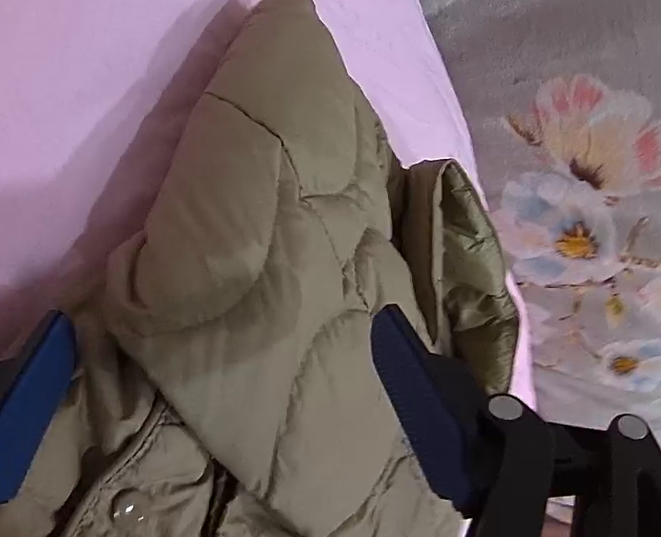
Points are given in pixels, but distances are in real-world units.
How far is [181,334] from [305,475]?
7.4cm

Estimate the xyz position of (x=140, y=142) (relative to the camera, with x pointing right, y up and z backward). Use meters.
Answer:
(-0.064, 0.043, -0.151)

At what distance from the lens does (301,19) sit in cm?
18.7

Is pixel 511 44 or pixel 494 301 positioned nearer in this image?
pixel 494 301

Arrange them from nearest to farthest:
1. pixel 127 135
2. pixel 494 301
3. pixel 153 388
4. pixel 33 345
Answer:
pixel 33 345 < pixel 153 388 < pixel 127 135 < pixel 494 301

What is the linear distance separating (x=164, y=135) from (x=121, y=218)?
0.036 meters

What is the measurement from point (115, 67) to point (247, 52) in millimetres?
51

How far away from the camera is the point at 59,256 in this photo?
123 millimetres

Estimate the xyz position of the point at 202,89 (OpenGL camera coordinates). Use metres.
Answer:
(-0.050, 0.072, -0.178)

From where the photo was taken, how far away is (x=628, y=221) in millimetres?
564

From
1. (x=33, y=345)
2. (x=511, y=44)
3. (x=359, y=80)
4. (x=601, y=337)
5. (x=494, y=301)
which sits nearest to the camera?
(x=33, y=345)

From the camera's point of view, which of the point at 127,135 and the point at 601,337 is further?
the point at 601,337

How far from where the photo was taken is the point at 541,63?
462 mm

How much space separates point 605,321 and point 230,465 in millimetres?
763

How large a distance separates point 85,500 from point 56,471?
1.1 centimetres

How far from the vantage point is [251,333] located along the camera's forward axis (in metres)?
0.135

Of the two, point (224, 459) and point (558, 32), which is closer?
point (224, 459)

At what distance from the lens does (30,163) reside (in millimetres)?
112

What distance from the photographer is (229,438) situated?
0.135 meters

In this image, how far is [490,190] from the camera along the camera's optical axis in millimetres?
638

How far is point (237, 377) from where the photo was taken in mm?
133

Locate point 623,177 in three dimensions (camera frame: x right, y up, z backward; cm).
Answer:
(37.6, 9.2, -52.1)

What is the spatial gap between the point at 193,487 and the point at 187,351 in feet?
0.151
